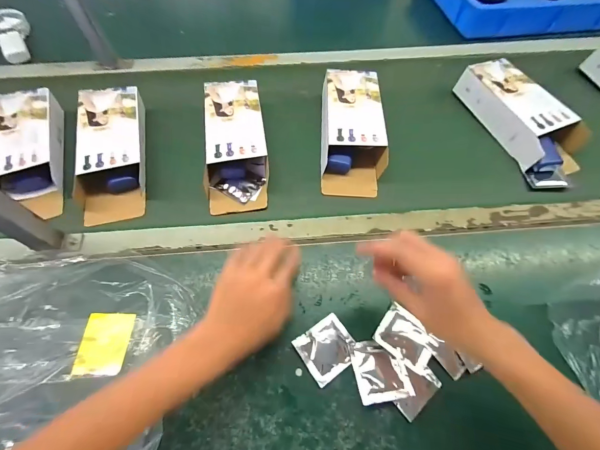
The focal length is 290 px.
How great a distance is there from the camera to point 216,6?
164.4cm

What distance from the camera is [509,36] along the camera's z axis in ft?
2.27

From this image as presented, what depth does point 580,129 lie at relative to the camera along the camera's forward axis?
20.54 inches

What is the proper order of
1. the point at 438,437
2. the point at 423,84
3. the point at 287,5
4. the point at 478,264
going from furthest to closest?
1. the point at 287,5
2. the point at 423,84
3. the point at 478,264
4. the point at 438,437

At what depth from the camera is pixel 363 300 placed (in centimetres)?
41.2

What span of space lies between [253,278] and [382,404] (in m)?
0.22

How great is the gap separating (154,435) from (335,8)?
1.86 metres

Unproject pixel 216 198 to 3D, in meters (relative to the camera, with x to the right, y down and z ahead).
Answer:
(-0.140, -0.043, 0.489)

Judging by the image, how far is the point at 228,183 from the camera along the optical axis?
504 millimetres

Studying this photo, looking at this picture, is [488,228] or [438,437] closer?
[438,437]

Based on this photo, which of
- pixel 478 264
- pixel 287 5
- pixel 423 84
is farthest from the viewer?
pixel 287 5

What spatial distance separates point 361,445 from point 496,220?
14.86 inches

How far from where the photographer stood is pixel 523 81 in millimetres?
564

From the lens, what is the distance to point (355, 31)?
160.6 centimetres

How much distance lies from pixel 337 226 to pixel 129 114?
0.41 meters

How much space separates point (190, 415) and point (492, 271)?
0.45 meters

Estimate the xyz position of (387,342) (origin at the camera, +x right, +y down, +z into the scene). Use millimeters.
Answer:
(112, 151, 377)

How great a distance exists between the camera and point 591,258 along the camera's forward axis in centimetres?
44.0

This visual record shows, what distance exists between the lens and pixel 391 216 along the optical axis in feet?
1.56

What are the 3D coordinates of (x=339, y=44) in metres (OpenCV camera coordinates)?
(0.217, -1.001, 1.664)

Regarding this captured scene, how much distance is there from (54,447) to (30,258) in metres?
0.30

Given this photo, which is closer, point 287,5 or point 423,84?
point 423,84

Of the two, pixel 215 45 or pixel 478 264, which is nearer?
pixel 478 264
